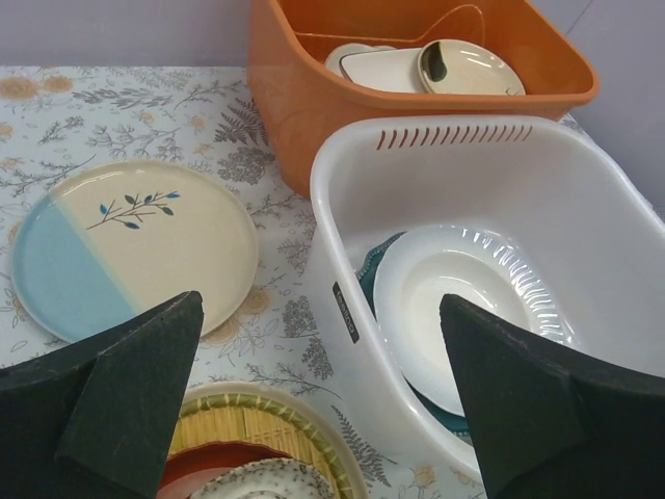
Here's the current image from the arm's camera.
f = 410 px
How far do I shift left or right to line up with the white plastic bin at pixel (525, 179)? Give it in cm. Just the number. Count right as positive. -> 22.5
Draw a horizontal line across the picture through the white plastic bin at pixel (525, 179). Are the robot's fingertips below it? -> yes
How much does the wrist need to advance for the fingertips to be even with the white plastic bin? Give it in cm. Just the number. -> 27.4
